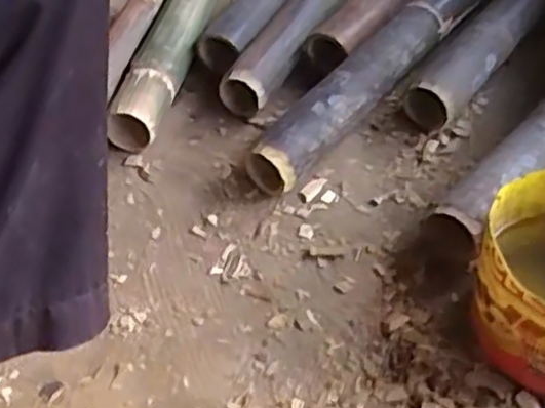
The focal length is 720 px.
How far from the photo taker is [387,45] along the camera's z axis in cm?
77.8

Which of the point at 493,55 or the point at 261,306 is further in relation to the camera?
the point at 493,55

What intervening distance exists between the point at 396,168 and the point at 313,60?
7.58 inches

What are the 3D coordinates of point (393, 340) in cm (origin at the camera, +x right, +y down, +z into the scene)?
(9.8, 11.1, 58.3)

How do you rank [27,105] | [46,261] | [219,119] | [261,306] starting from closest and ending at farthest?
[27,105] → [46,261] → [261,306] → [219,119]

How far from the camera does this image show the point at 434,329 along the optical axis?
1.920ft

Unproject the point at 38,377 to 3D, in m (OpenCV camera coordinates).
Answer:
(-0.189, 0.140, 0.580)

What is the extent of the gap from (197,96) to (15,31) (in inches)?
18.87

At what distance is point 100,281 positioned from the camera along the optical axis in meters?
0.467

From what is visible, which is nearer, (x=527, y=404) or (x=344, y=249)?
(x=527, y=404)

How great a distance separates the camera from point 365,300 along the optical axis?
0.611 metres

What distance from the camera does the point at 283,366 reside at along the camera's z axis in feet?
1.900

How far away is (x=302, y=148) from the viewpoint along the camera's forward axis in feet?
2.259

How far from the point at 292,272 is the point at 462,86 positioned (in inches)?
9.68

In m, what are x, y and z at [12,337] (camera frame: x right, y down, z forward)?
(-0.161, 0.083, 0.445)

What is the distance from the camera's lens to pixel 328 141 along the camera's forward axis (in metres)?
0.716

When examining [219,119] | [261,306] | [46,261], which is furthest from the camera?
[219,119]

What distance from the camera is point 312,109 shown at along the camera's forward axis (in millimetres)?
702

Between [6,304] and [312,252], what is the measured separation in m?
0.294

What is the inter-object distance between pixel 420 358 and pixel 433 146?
24.8 cm

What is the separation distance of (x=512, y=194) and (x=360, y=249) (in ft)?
0.494

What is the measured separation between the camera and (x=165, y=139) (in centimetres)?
78.8

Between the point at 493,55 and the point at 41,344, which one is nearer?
the point at 41,344
